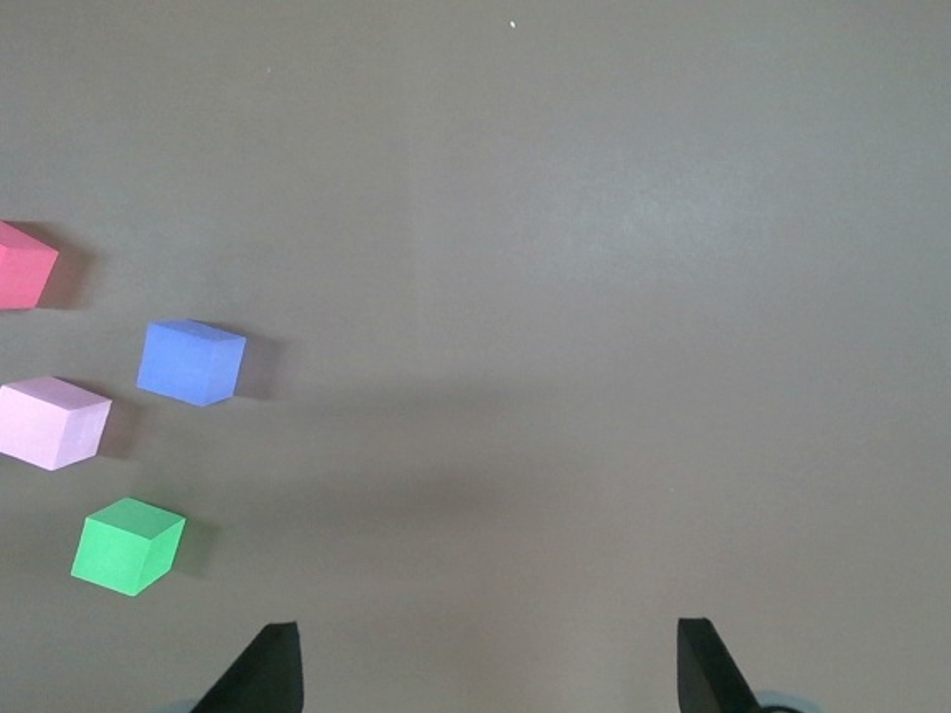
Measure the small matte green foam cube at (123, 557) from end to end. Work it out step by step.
True span ≈ 8.4 cm
Opposite edges: (113, 590), (142, 502)
Apparent span = √((142 − 113)² + (590 − 502)²) = 93 px
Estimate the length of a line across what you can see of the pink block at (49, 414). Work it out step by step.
True span ≈ 8.1 cm
Opposite edges: (33, 465), (61, 382)
Apparent span = √((61 − 33)² + (465 − 382)²) = 88 px
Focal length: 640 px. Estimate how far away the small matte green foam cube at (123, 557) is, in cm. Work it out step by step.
Depth = focal length × true span ÷ apparent span = 640 × 8.4 ÷ 93 = 57.8 cm
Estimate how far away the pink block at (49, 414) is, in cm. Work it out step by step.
Depth = focal length × true span ÷ apparent span = 640 × 8.1 ÷ 88 = 58.9 cm
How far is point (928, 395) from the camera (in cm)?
61.0
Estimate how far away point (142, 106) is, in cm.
57.1
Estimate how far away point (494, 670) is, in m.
0.661
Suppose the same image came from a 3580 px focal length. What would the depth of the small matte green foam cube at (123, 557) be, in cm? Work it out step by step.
Depth = focal length × true span ÷ apparent span = 3580 × 8.4 ÷ 93 = 323.4 cm
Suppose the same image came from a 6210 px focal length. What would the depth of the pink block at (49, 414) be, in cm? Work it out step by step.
Depth = focal length × true span ÷ apparent span = 6210 × 8.1 ÷ 88 = 571.6 cm
